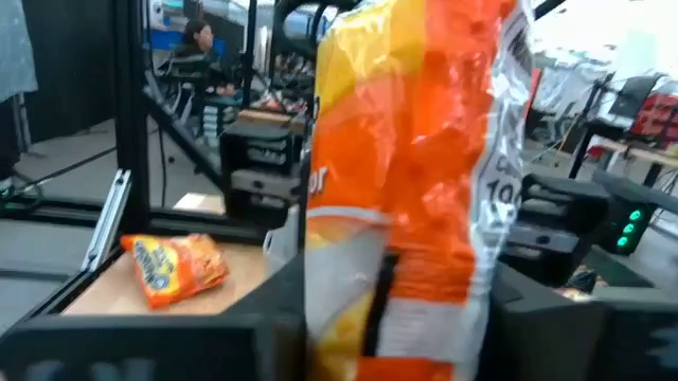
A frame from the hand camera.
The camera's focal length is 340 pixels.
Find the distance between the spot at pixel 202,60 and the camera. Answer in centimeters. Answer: About 204.1 cm.
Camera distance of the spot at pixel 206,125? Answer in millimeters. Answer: About 1991 mm.
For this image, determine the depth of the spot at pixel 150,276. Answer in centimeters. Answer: About 42.7 cm.
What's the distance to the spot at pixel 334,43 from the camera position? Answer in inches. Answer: About 2.8 in.
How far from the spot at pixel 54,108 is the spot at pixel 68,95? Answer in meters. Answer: About 0.182 m.
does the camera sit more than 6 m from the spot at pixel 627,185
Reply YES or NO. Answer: NO.
